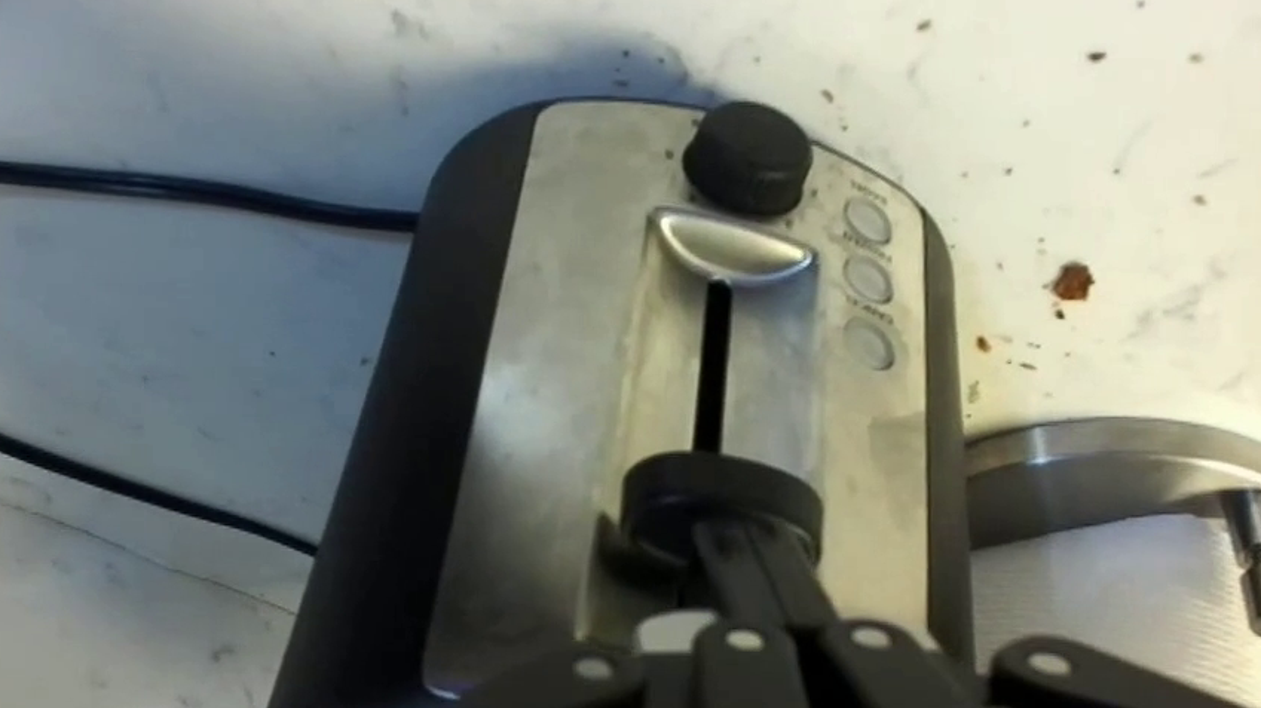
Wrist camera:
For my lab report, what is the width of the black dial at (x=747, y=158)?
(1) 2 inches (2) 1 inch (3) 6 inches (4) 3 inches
2
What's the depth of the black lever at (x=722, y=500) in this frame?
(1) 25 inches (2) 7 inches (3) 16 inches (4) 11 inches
2
